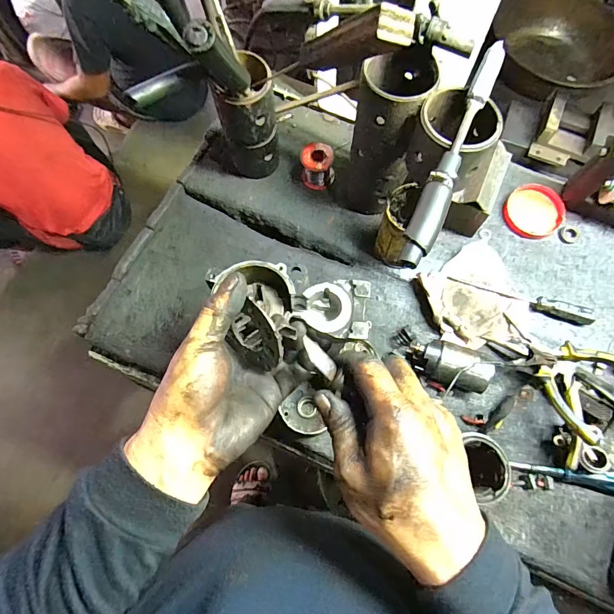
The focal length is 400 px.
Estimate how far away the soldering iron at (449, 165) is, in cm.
39.0
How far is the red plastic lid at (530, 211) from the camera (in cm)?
62.5
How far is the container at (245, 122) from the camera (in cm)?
56.8
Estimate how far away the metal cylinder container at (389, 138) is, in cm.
53.1
